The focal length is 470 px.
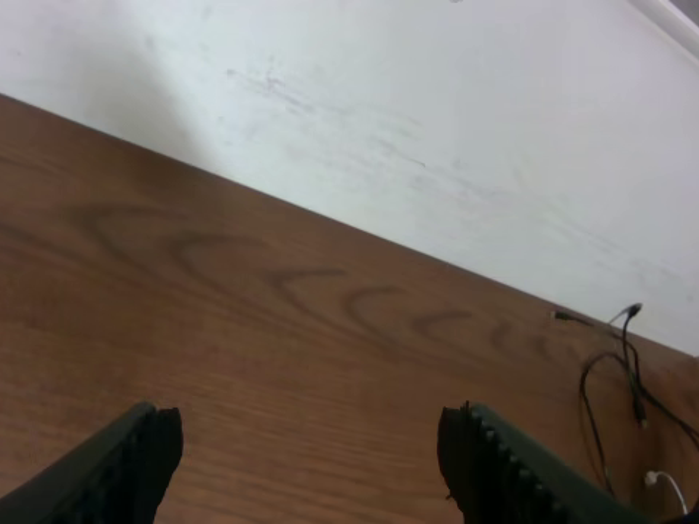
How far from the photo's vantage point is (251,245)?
51.1cm

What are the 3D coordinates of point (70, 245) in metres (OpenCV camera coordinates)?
(-0.251, -0.015, 0.406)

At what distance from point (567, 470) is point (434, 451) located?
1.661 ft

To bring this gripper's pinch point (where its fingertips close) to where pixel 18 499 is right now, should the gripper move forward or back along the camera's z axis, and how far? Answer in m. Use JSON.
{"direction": "back", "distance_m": 0.041}

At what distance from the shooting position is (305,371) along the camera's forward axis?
488 millimetres

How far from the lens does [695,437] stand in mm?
856

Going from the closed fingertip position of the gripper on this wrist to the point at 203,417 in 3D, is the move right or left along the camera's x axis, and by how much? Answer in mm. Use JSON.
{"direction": "left", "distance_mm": 123}

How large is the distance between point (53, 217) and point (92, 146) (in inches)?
3.53

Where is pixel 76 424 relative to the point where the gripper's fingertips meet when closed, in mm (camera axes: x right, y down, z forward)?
(-208, 95, 262)

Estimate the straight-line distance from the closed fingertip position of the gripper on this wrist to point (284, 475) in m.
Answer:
0.381

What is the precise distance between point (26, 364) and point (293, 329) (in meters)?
0.244

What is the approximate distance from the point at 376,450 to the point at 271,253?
23.8 cm

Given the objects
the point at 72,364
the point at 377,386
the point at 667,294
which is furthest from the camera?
the point at 667,294

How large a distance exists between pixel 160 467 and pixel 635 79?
454 mm

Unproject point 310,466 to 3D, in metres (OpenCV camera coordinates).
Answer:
(-0.038, 0.197, 0.453)

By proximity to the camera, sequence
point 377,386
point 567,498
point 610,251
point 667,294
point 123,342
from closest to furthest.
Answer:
point 567,498
point 123,342
point 377,386
point 610,251
point 667,294

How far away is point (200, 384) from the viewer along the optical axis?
42.3 centimetres

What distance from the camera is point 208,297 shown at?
0.460 meters

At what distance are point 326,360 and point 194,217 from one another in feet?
0.678

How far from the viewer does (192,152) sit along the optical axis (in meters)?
0.488

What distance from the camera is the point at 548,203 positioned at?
0.552 metres

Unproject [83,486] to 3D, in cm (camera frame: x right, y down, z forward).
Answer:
(-3.5, 2.9, 5.9)

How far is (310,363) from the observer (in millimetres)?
496

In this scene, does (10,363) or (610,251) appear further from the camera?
(610,251)

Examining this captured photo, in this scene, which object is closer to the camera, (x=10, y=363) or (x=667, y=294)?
(x=10, y=363)

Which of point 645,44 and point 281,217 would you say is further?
point 281,217

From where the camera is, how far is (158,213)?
46.5 cm
